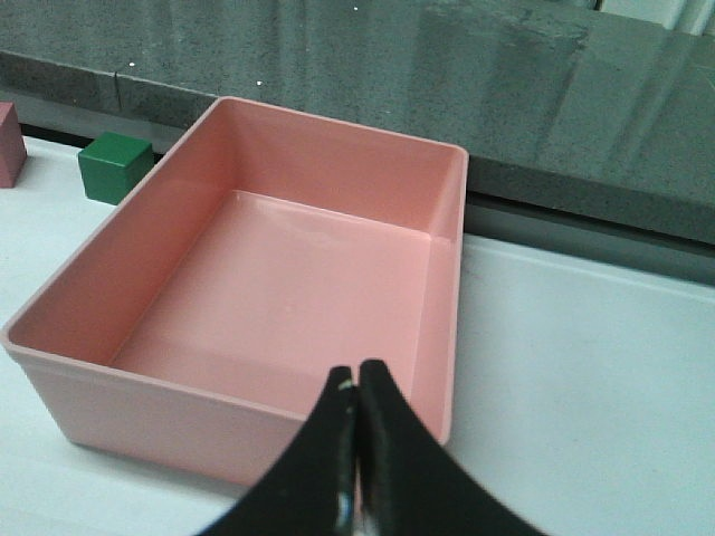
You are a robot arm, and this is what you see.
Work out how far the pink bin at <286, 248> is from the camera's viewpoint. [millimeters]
around 520 millimeters
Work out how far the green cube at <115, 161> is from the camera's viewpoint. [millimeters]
around 509 millimeters
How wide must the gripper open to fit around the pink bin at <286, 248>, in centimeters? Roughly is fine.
around 24 centimeters
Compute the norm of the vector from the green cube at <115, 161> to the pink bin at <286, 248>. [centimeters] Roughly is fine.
around 17 centimeters
